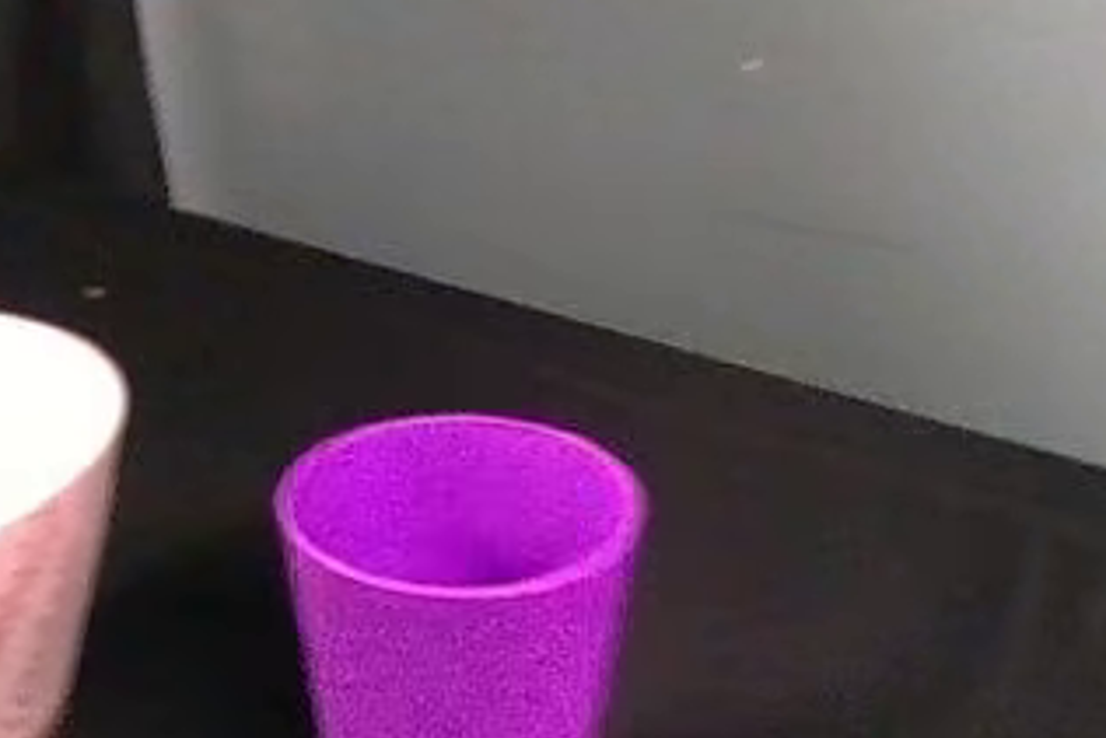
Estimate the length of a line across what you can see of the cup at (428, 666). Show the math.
Real size ≈ 5.6 cm
Edge pixels: (301, 640), (602, 702)
Size in pixels = sqrt((602 - 301)^2 + (702 - 640)^2) = 307 px
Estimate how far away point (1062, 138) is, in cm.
69.0
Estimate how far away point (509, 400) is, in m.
0.473
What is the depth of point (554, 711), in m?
0.242
